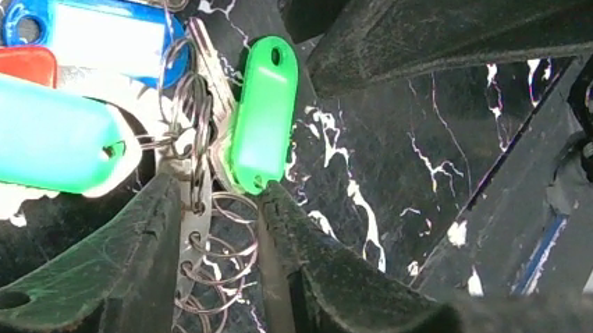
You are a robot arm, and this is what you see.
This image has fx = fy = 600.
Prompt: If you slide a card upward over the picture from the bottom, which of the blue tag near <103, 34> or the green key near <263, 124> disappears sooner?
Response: The green key

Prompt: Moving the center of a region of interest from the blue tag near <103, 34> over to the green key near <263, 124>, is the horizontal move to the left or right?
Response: Right

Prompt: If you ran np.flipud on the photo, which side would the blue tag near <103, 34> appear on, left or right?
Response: Left

